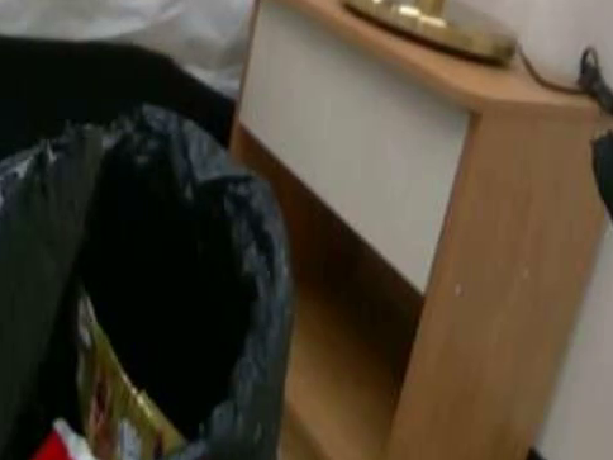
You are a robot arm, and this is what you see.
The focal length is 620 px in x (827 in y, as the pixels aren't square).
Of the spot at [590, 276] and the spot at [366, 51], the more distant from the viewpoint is the spot at [590, 276].
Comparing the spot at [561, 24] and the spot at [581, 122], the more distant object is the spot at [561, 24].
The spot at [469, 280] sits six hundred fifty-one millimetres from the camera.
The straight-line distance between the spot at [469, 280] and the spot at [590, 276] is two hundred sixty-seven millimetres.
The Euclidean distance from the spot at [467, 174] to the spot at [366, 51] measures one hundred fifty-two millimetres.
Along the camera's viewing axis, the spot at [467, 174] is five hundred eighty-nine millimetres out.
